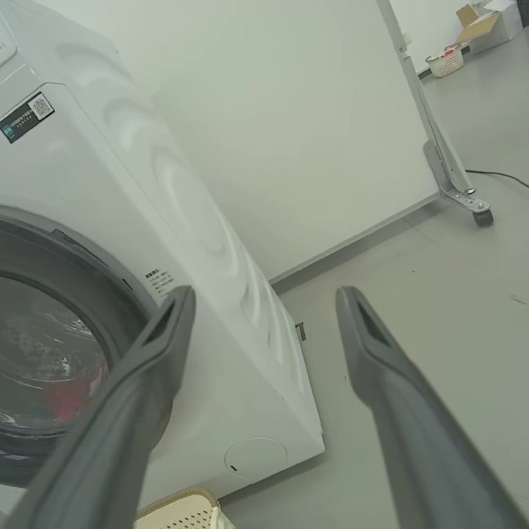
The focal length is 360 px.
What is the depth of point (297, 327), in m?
0.94
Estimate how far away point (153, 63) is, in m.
0.80
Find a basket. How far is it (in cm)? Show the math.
Position in the image: (446, 63)
Opposite edges: (430, 69), (461, 53)
Size in pixels = sqrt((461 - 430)^2 + (69 - 53)^2) = 35 px
Real size: about 21.9 cm
Distance = focal length * real size / size in pixels = 360 * 21.9 / 35 = 225.3 cm
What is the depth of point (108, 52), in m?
0.60
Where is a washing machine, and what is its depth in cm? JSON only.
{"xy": [2, 214], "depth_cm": 37.6}
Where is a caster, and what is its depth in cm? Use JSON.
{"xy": [482, 217], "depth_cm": 86.7}
